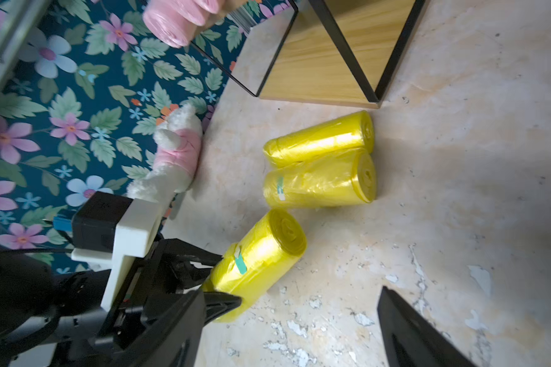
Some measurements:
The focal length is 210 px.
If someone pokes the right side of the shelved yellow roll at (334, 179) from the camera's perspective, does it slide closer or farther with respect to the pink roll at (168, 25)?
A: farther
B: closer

B: closer

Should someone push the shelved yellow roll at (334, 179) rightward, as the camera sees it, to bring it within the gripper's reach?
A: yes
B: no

B: no

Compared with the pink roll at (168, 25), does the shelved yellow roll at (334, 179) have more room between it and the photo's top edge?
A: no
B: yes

B: yes

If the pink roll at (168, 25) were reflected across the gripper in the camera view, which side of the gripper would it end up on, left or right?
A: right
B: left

A: right

